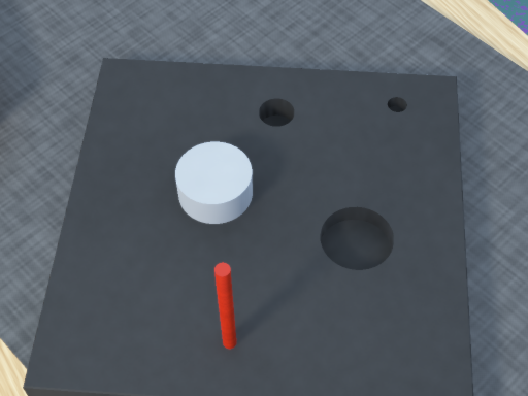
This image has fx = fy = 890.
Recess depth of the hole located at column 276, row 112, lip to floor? 10mm
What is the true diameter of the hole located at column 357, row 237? 26mm
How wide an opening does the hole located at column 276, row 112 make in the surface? 14mm
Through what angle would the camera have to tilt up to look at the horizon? 56 deg
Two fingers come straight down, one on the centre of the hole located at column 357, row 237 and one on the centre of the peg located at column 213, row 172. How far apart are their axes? 54mm
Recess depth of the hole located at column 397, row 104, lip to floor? 6mm
